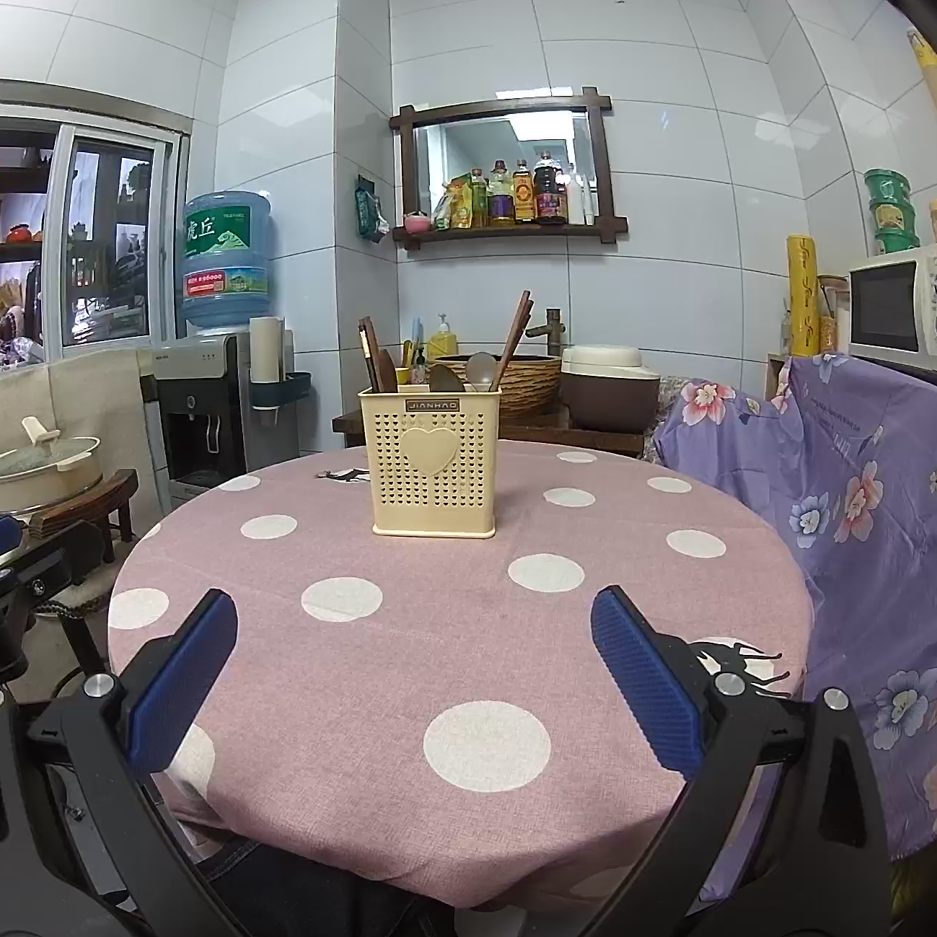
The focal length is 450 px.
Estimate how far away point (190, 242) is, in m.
0.986
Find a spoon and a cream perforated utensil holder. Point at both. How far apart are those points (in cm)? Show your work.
Spoon: at (482, 365), depth ≈ 47.1 cm
Cream perforated utensil holder: at (430, 443), depth ≈ 44.0 cm
Gap across the image ≈ 10.5 cm
Depth gap = 47.1 − 44.0 = 3.1 cm
Total distance = √(gap across the image² + depth gap²) = √(10.5² + 3.1²) = 10.9 cm
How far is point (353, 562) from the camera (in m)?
0.425
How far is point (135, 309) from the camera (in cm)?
110.0
